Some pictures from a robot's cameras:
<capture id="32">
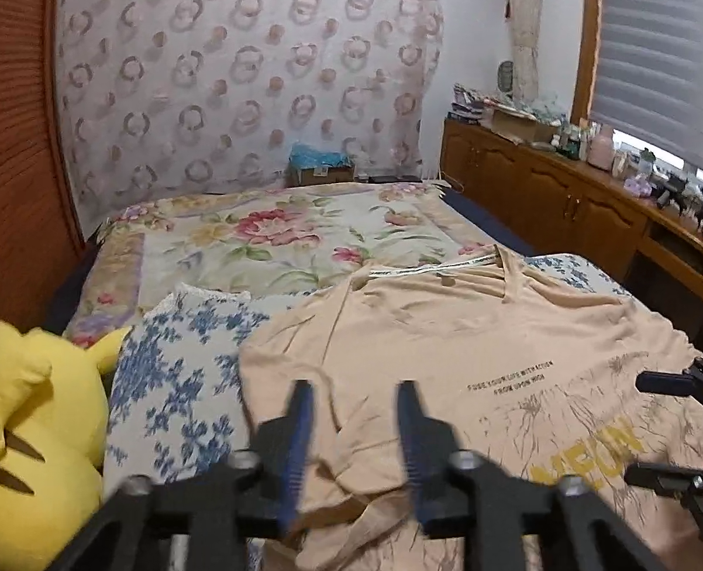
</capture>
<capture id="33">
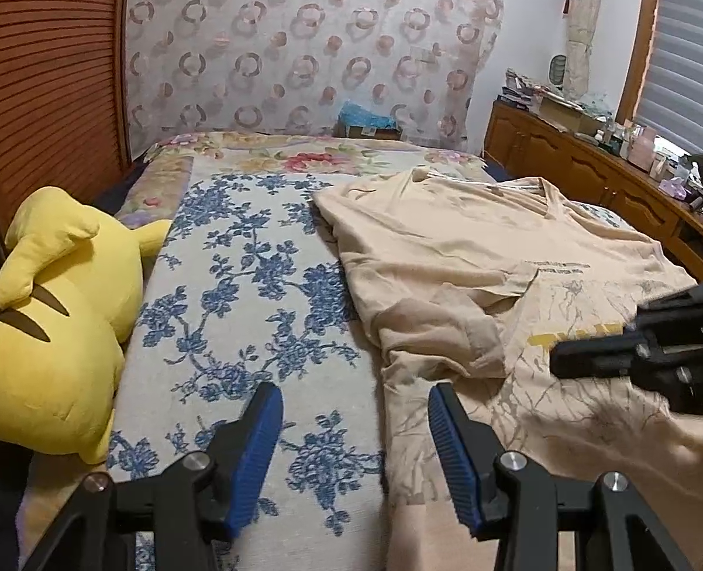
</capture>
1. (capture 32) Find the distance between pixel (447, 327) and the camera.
Roughly 35 cm from the viewpoint.
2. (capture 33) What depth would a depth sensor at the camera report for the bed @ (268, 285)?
24 cm, roughly.
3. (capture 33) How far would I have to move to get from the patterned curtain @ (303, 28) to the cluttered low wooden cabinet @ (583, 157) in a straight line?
Straight line: 162 cm.
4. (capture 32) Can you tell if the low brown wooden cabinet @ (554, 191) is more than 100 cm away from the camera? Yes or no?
Yes
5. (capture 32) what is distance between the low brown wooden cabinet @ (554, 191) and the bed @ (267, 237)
The distance is about 132 cm.
